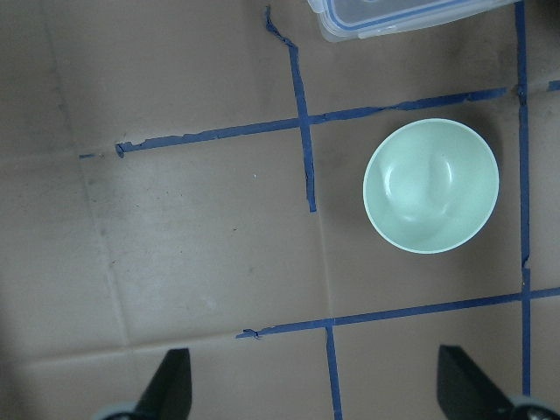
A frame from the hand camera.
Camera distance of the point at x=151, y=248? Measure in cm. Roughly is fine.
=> 47 centimeters, roughly.
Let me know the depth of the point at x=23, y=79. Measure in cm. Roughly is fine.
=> Estimated at 43 centimeters.
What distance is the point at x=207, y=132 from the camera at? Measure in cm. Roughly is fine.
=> Maybe 44 centimeters.
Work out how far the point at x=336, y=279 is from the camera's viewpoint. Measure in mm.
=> About 478 millimeters.
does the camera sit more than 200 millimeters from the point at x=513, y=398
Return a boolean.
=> true
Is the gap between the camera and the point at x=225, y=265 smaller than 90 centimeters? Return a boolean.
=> true
